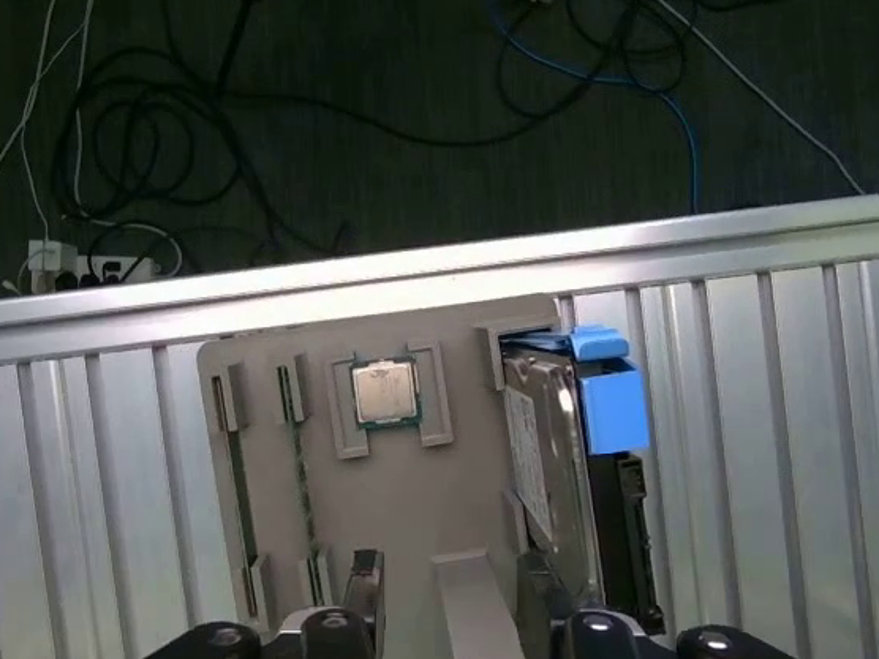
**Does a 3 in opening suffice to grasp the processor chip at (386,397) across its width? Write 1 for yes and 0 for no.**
1

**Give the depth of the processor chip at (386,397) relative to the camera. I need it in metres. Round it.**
I'd say 0.35 m.

